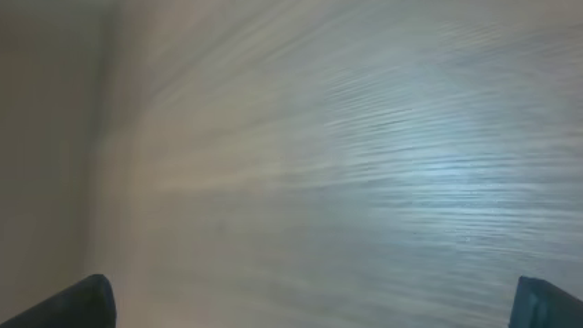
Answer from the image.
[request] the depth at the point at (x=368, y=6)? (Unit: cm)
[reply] 26.4 centimetres, roughly.
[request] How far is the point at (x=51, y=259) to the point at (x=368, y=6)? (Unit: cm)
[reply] Around 76.5 centimetres.
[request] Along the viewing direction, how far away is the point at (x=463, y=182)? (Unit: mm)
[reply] The point at (x=463, y=182) sits about 201 millimetres away.
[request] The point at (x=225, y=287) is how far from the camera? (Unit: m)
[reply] It's roughly 0.373 metres from the lens.
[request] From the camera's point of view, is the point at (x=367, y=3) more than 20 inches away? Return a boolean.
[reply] false
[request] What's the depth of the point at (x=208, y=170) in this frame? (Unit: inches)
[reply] It's roughly 16.7 inches from the lens.
